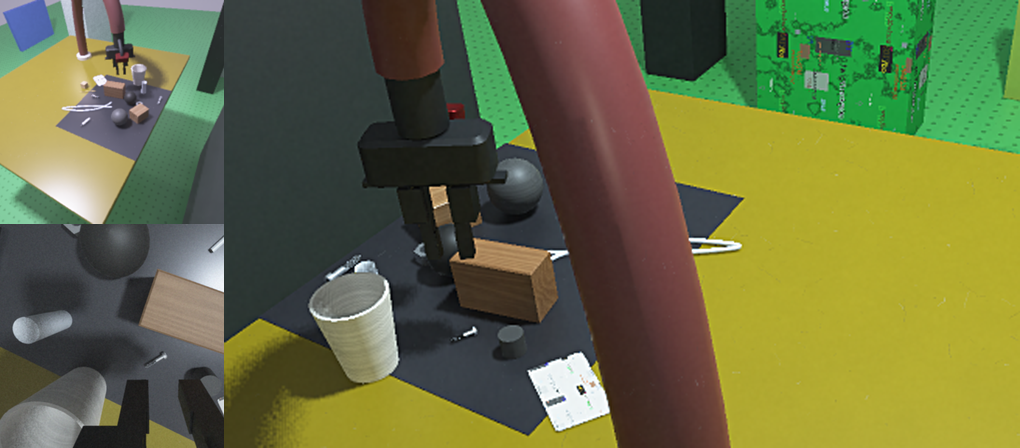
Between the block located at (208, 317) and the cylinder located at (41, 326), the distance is 12.7 centimeters.
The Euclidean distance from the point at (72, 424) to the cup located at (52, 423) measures 1.9 centimeters.
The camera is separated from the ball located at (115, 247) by 12.6 centimeters.
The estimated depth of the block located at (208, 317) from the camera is 11.6 centimeters.
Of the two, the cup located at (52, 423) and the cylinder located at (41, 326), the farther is the cup.
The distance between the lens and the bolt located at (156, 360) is 18.8 centimeters.
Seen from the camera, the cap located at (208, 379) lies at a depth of 16.5 centimeters.
